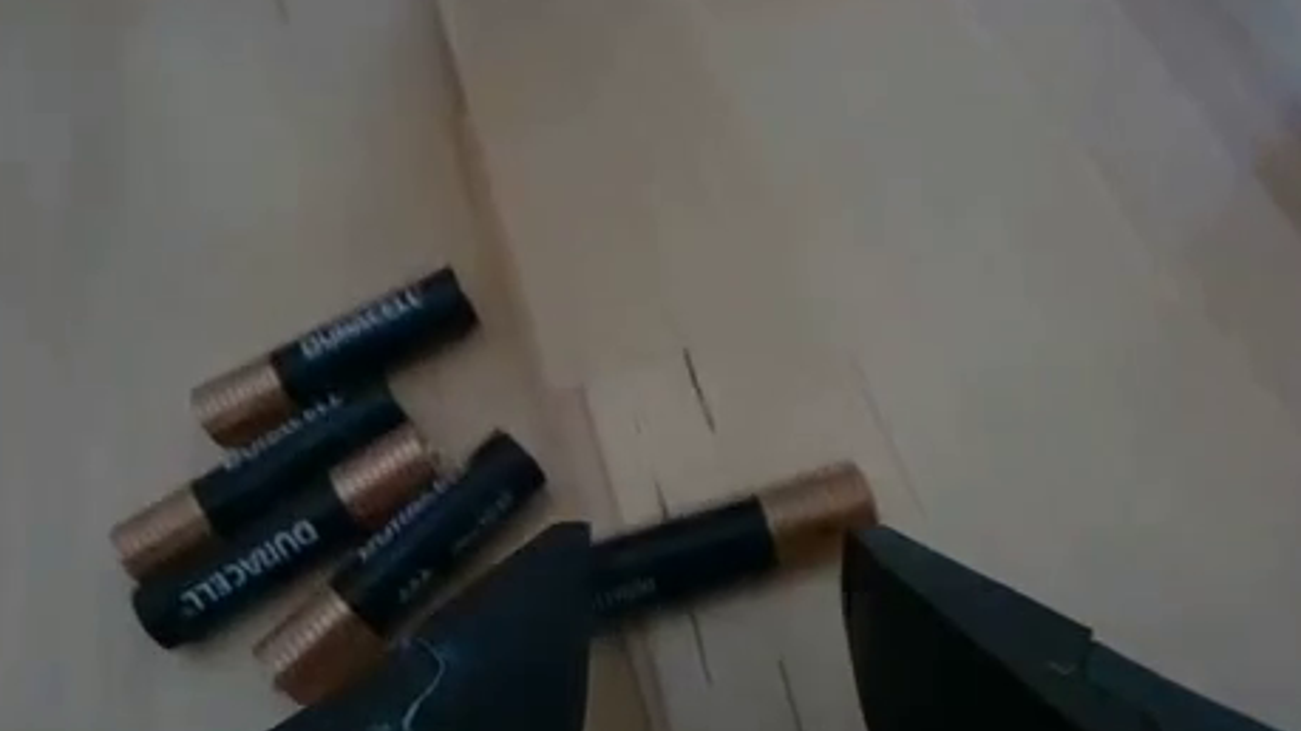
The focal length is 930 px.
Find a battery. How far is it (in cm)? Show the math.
Position in the image: (418, 315)
Endpoints: (202, 423), (464, 294)
Size in pixels = √((464 - 202)² + (423 - 294)²) = 292 px
Physical size ≈ 4.2 cm
Distance from the camera = focal length × physical size / size in pixels = 930 × 4.2 / 292 = 13.4 cm
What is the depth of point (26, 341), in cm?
15.5
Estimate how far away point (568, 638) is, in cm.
8.6
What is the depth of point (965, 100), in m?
0.154
